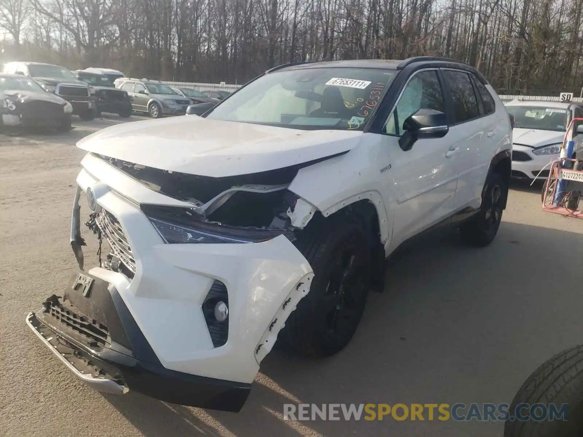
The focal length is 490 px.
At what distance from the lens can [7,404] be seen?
2580mm

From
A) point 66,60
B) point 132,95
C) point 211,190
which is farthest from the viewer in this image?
point 66,60

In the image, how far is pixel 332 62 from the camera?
4230mm

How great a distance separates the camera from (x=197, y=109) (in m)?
4.51

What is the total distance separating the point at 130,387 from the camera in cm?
218

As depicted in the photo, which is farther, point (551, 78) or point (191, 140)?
point (551, 78)

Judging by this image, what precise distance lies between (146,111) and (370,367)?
19.9 m

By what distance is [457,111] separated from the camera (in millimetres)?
4449

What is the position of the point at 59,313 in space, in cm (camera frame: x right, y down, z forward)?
(-127, 52, 271)

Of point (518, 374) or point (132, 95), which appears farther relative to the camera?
point (132, 95)

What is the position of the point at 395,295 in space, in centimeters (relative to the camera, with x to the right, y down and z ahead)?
(89, 65, 420)

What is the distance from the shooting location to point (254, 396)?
9.07ft

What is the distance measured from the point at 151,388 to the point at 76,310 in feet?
2.54

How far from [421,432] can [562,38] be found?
2849 cm

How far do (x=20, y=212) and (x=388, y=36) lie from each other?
2799cm

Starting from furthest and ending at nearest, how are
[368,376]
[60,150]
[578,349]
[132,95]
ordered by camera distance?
[132,95], [60,150], [368,376], [578,349]

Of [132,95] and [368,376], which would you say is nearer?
[368,376]

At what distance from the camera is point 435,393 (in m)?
2.85

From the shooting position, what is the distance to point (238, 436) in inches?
95.9

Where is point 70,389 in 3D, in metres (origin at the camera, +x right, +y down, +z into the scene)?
(-1.23, 0.95, 2.74)

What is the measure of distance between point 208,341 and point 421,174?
2.20 meters

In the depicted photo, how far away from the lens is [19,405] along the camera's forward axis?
8.46 feet

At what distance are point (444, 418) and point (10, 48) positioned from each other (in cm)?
5739
